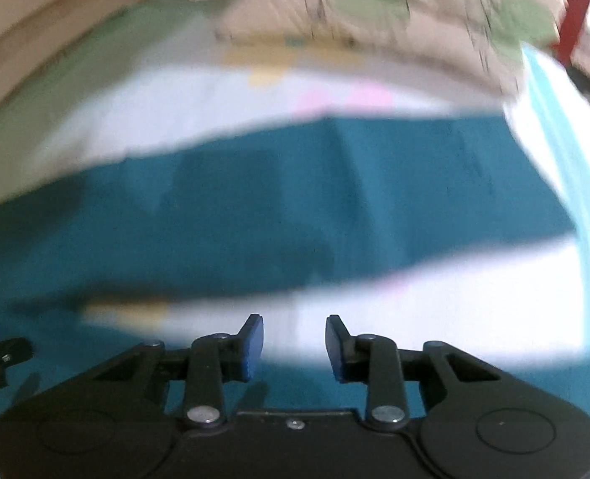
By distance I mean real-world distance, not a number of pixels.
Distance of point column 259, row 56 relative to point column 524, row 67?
Roughly 46.2 centimetres in a straight line.

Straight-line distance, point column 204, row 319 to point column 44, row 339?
It comes to 14.3 centimetres.

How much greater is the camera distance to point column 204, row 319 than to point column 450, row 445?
17.2 centimetres.

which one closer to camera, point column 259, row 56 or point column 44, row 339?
It's point column 44, row 339.

